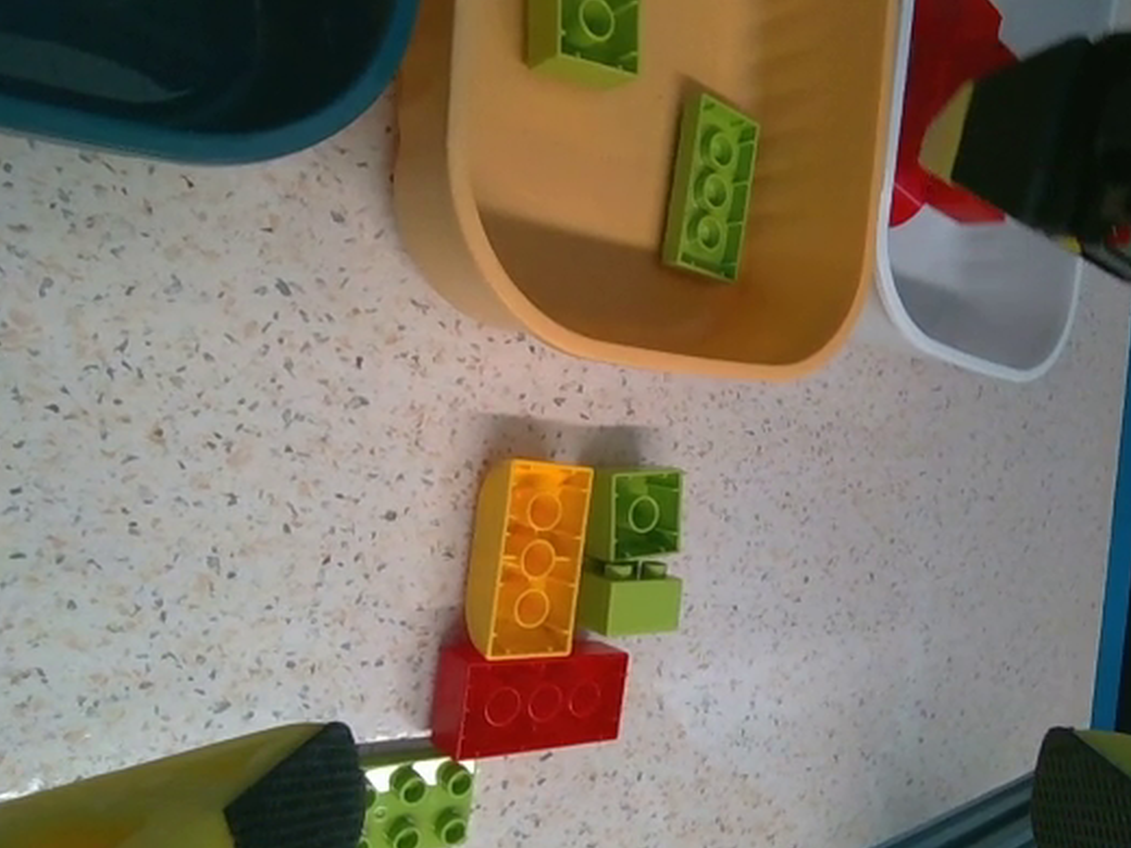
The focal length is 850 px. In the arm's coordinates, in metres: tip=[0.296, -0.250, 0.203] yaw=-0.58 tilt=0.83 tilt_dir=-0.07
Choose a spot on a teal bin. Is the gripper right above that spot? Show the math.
Teal bin: at (233, 53)
Where the gripper would land: (226, 532)
Error right in the picture ≈ 0.006 m
Error up in the picture ≈ 0.127 m
Picture right, in the arm's axes = (cos(yaw), sin(yaw)) = (cos(-0.58), sin(-0.58)) = (0.836, -0.548)
Picture up, in the arm's axes = (-sin(yaw), cos(yaw)) = (0.548, 0.836)
Move = error right × picture right + error up × picture up = 0.006 × (0.836, -0.548) + 0.127 × (0.548, 0.836) = (0.075, 0.103) m
Target = tip + move = (0.296, -0.250) + (0.075, 0.103) = (0.371, -0.147) m
Distance to move = √(0.075² + 0.103²) = 0.127 m
Lined up (within 0.02 m)? 0.127 ≥ 0.02, so no
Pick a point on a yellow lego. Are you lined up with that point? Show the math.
Yellow lego: at (533, 503)
Where the gripper would land: (226, 532)
Error right in the picture ≈ 0.088 m
Error up in the picture ≈ 0.001 m
Picture right, in the arm's axes = (cos(yaw), sin(yaw)) = (cos(-0.58), sin(-0.58)) = (0.836, -0.548)
Picture up, in the arm's axes = (-sin(yaw), cos(yaw)) = (0.548, 0.836)
Move = error right × picture right + error up × picture up = 0.088 × (0.836, -0.548) + 0.001 × (0.548, 0.836) = (0.074, -0.047) m
Target = tip + move = (0.296, -0.250) + (0.074, -0.047) = (0.370, -0.297) m
Distance to move = √(0.074² + (-0.047)²) = 0.088 m
Lined up (within 0.02 m)? 0.088 ≥ 0.02, so no
